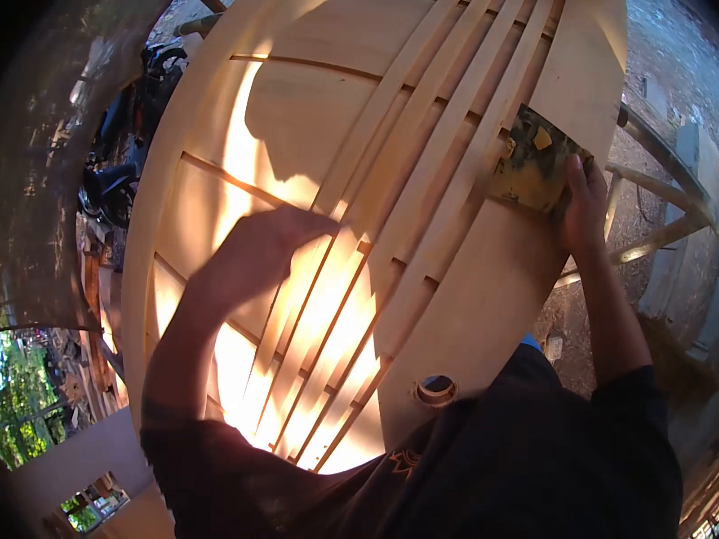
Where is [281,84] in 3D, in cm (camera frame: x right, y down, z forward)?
(-12.8, -29.7, 36.0)

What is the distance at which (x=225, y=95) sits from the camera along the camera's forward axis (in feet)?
1.274

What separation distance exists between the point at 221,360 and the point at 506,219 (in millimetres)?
510

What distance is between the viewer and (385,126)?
1.055 feet

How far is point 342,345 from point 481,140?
0.325 metres

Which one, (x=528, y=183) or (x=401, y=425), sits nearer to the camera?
(x=528, y=183)

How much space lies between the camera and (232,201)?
401 mm

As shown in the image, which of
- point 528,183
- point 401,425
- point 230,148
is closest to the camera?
point 528,183

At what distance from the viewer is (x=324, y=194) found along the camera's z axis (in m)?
0.354

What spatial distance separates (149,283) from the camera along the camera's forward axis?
1.600 ft

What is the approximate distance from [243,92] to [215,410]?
0.619 m

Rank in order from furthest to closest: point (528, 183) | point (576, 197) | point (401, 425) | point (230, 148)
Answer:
1. point (230, 148)
2. point (401, 425)
3. point (528, 183)
4. point (576, 197)

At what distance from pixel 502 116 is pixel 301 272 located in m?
0.341

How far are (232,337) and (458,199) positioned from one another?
41.0cm

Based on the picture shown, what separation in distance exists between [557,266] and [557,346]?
1.107 metres

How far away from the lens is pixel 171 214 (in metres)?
0.445

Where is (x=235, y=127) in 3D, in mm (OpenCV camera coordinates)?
(-210, -239, 387)

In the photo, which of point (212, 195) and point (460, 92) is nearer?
point (460, 92)

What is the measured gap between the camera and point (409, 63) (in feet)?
0.976

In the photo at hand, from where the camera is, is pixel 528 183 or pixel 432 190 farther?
pixel 432 190

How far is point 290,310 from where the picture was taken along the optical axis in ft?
1.278

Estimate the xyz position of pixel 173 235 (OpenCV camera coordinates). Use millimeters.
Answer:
(-365, -70, 450)

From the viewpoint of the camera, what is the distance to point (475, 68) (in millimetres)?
275
